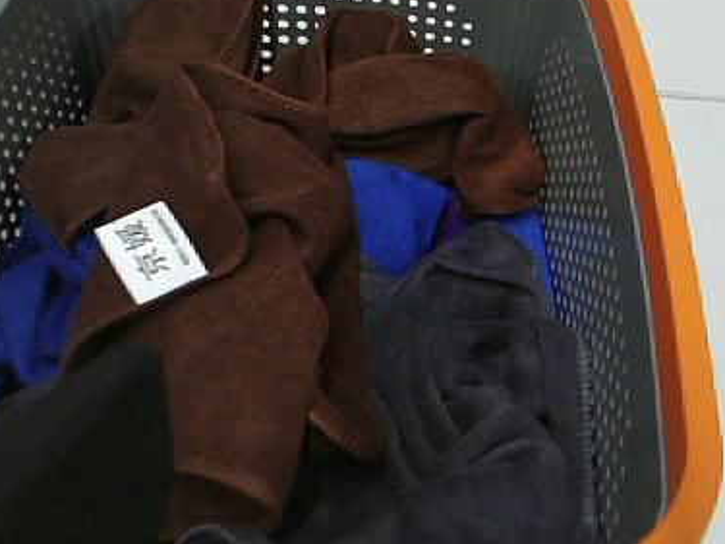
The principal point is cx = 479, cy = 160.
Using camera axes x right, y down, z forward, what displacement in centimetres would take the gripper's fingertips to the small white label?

[-11.7, 0.4, 22.7]

